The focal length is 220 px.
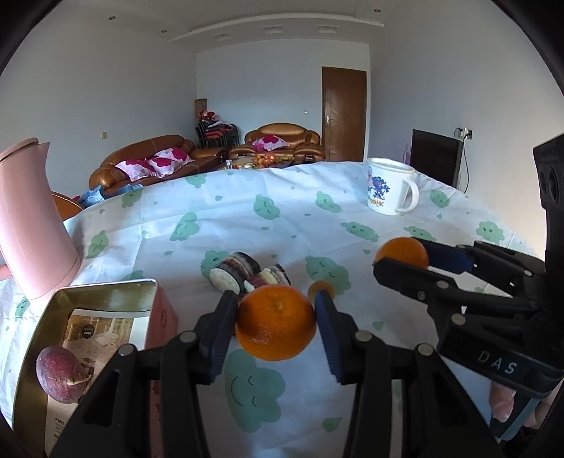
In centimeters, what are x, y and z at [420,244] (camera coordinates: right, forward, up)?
(10.2, 12.7, -0.2)

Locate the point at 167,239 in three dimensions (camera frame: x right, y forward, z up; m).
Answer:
(-0.172, 0.312, 0.003)

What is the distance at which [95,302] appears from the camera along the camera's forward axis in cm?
16.5

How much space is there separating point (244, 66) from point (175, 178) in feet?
9.85

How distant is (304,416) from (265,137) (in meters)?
3.69

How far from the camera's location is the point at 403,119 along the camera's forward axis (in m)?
2.12

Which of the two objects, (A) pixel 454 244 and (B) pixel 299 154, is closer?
(A) pixel 454 244

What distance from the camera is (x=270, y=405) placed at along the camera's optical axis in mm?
119

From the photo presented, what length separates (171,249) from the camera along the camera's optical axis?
28.6cm

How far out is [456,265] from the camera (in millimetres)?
113

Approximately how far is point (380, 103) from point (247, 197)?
12.581 ft

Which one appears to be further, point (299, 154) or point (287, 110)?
point (287, 110)

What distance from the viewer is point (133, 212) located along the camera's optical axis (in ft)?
1.07

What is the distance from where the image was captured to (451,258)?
116mm

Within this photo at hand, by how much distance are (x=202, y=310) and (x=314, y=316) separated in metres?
0.13

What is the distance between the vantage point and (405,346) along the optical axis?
15.0cm

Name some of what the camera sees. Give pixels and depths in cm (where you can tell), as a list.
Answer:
- small brown fruit [320, 284]
- bench [246, 218]: 35.9 cm
- tin [35, 336]
